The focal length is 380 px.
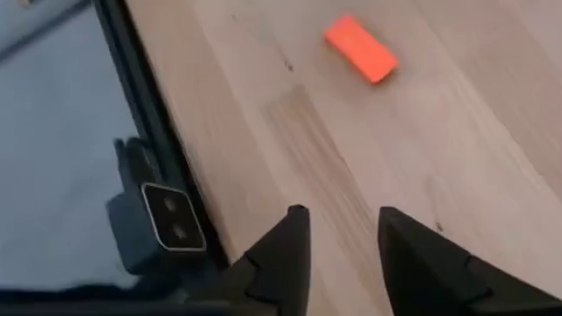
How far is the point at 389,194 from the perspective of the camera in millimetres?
230

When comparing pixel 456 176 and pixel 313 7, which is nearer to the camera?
pixel 456 176

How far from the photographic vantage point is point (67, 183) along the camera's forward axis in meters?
1.353

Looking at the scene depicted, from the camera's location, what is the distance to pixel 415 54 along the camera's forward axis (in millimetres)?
247

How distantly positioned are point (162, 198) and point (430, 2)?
0.217 m

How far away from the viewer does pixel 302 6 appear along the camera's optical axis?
0.931 ft

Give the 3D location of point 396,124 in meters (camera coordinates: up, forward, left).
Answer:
(0.022, 0.239, -0.074)

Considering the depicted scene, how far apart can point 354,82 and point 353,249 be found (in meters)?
0.111

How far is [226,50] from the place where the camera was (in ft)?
0.967

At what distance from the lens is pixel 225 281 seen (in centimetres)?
6.5

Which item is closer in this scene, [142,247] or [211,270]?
[142,247]

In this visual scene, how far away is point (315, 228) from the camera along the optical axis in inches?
9.40

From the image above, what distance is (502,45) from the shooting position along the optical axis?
230 mm

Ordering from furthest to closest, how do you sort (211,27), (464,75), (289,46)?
1. (211,27)
2. (289,46)
3. (464,75)

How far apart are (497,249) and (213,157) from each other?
0.190 meters

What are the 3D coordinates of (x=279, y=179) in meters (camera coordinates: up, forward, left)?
(-0.014, 0.255, 0.001)

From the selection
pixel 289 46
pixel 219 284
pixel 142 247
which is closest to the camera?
pixel 219 284

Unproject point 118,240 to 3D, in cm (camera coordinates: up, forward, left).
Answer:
(-4.5, 21.5, 8.8)

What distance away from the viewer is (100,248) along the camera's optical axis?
1.245 m

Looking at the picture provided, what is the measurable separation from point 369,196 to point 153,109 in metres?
0.174

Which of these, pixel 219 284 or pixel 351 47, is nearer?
pixel 219 284

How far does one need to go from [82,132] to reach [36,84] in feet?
1.182

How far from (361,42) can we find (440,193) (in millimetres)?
114
